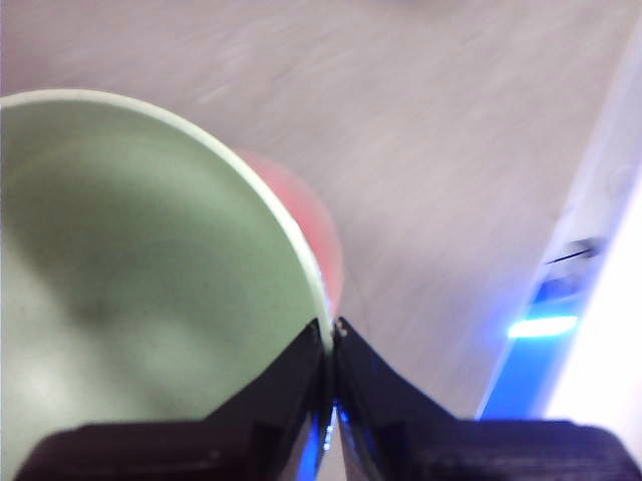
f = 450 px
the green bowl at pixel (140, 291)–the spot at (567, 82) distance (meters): 0.369
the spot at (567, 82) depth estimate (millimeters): 378
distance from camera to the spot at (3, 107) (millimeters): 120
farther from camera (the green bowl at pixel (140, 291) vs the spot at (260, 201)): green bowl at pixel (140, 291)
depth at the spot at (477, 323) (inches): 13.8
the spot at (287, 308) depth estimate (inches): 6.0
